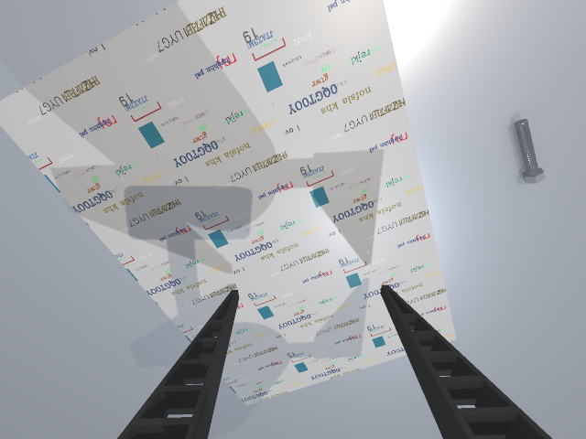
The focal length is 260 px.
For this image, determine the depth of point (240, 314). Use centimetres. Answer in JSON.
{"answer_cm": 20.7}
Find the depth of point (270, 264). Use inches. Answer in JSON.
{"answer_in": 7.4}
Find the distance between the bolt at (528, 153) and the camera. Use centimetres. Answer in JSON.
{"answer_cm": 15.5}
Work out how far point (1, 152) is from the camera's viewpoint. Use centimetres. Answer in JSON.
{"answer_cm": 14.7}
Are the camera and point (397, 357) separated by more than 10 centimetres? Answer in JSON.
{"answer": true}
